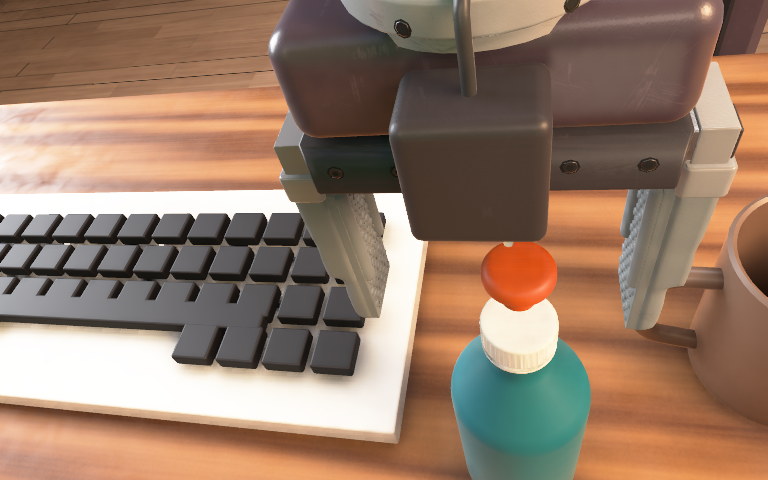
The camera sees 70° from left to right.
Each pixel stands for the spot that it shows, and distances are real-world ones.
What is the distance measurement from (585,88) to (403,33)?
4.1 centimetres

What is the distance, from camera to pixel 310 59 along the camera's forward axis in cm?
12.2

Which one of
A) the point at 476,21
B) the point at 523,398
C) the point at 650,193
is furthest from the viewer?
the point at 523,398

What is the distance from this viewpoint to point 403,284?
380 millimetres

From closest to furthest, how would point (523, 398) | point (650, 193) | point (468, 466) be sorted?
1. point (650, 193)
2. point (523, 398)
3. point (468, 466)

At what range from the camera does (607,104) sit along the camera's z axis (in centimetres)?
11.8

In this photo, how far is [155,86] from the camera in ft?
7.141

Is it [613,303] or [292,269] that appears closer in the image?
[613,303]

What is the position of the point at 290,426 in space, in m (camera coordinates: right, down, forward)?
(-0.057, 0.114, 0.334)

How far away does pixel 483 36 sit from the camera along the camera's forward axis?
0.340ft

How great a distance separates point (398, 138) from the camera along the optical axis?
108 millimetres

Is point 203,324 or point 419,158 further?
point 203,324

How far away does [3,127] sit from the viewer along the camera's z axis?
666 mm

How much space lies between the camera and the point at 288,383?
1.142 feet

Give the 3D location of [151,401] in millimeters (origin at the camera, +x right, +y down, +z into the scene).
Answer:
(-153, 106, 359)

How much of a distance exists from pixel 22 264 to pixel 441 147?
1.532ft

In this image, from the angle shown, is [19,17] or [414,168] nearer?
[414,168]

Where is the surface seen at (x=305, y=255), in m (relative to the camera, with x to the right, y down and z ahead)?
(-0.058, 0.011, 0.400)

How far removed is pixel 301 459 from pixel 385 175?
24.5cm

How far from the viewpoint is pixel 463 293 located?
388 millimetres

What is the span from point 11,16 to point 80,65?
966mm

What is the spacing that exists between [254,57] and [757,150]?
2039 mm

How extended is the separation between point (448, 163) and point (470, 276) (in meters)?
0.293
